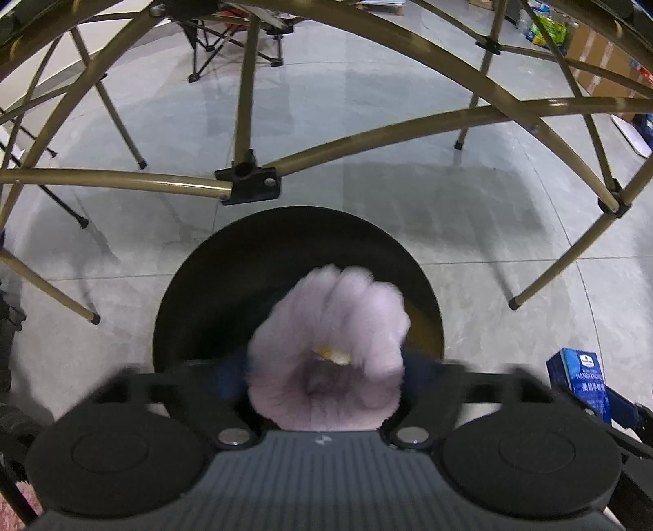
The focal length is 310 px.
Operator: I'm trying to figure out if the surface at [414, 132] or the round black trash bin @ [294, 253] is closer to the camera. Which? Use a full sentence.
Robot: Weighing the surface at [414, 132] against the round black trash bin @ [294, 253] for camera distance, the nearer is the surface at [414, 132].
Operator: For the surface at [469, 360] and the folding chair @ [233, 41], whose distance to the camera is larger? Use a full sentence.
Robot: Of the pair the surface at [469, 360] and the folding chair @ [233, 41], the one farther out is the folding chair @ [233, 41].
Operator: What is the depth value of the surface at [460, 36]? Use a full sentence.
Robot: The camera is separated from the surface at [460, 36] by 44.4 inches.
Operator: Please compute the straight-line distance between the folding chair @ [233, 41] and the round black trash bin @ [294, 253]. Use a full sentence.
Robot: From the folding chair @ [233, 41] to the round black trash bin @ [294, 253] it is 37.4 inches.
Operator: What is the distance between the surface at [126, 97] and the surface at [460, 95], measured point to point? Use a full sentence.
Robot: The direct distance between the surface at [126, 97] and the surface at [460, 95] works out to 49.5 inches.
